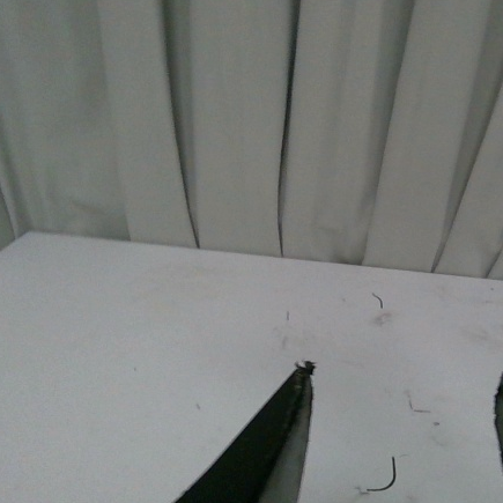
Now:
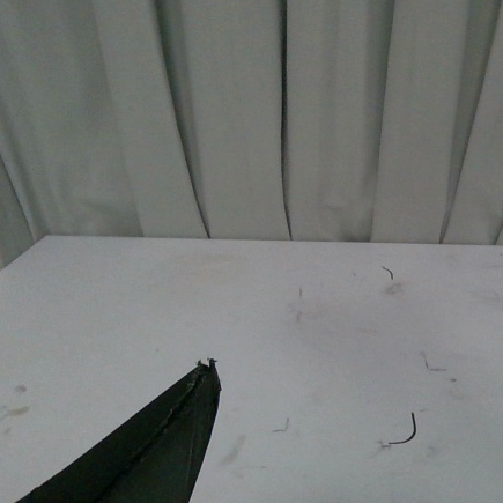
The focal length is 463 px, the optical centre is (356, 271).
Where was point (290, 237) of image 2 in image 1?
[281, 254]
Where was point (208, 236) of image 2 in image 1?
[197, 246]
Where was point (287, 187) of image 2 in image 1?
[282, 205]
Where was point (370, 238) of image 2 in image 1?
[362, 262]
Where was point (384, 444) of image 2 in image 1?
[362, 491]
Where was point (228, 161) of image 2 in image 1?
[224, 174]
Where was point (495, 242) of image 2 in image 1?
[487, 275]
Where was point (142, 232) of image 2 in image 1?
[129, 237]
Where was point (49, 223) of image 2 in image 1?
[32, 220]
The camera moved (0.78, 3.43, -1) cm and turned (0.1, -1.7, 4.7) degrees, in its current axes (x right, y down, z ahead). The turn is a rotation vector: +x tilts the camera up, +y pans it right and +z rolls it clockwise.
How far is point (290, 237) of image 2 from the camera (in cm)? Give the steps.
In image 1: (281, 254)
Lens distortion: small
Without the rotation = (281, 254) rotated by (-0.1, 1.7, -4.7) degrees = (294, 260)
Parallax in y = 260 - 237 = 23 px
Pixels from centre = 260 - 271 = -11 px
Depth = (focal length * move down - pixels from centre * move ahead) / parallax = (463 * 3.43 - (-11) * (-1)) / 23 = (1588.09 - 11) / 23 = 1577.09 / 23 = 68.6 cm
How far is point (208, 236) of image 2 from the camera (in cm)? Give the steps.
In image 1: (197, 246)
Lens distortion: small
Without the rotation = (197, 246) rotated by (-0.1, 1.7, -4.7) degrees = (211, 259)
Parallax in y = 259 - 236 = 23 px
Pixels from centre = 259 - 271 = -12 px
Depth = (focal length * move down - pixels from centre * move ahead) / parallax = (463 * 3.43 - (-12) * (-1)) / 23 = (1588.09 - 12) / 23 = 1576.09 / 23 = 68.5 cm
